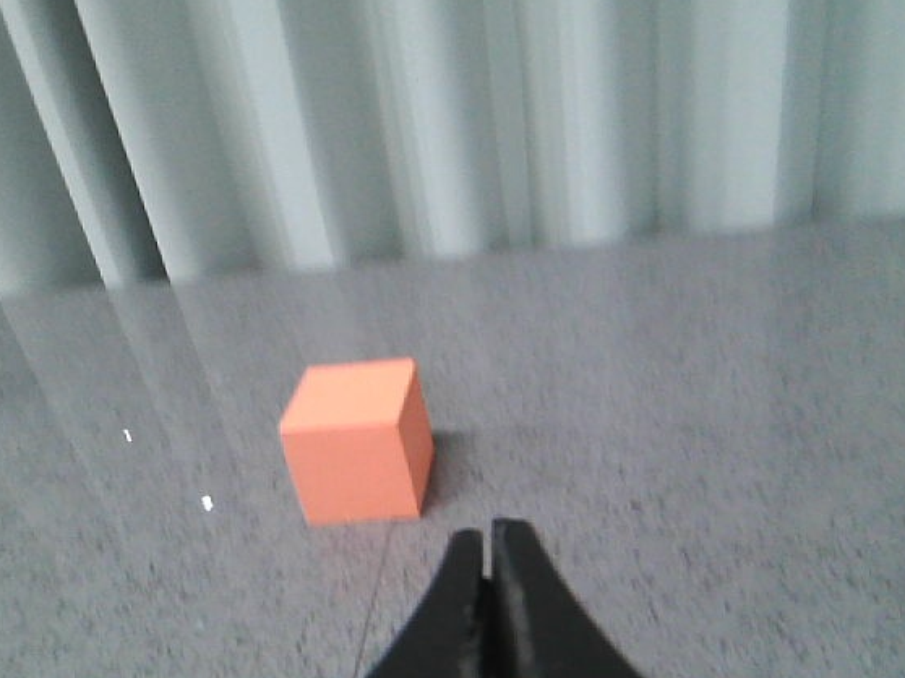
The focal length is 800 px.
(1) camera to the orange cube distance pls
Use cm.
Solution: 38.6
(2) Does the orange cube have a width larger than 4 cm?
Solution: Yes.
